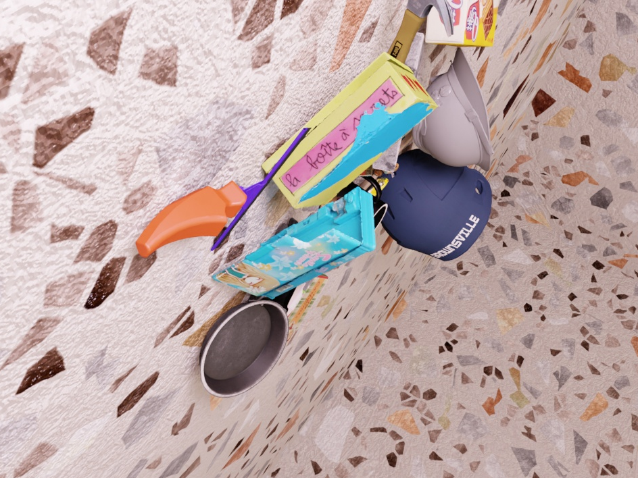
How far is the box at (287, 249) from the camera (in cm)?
87.7
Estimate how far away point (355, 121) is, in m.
0.788
